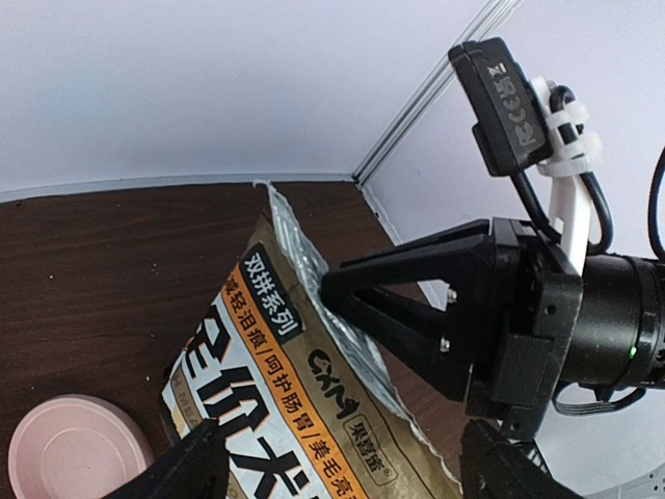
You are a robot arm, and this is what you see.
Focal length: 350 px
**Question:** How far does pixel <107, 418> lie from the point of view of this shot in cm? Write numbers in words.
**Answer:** Twenty-five centimetres

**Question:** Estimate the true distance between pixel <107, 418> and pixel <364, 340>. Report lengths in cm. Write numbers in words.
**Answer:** Twenty-seven centimetres

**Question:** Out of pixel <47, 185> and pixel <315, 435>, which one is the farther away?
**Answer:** Pixel <47, 185>

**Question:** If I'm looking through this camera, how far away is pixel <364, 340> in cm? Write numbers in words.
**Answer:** Sixteen centimetres

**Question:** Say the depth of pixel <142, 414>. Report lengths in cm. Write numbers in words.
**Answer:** Thirty-one centimetres

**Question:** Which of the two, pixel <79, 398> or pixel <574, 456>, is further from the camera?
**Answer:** Pixel <574, 456>

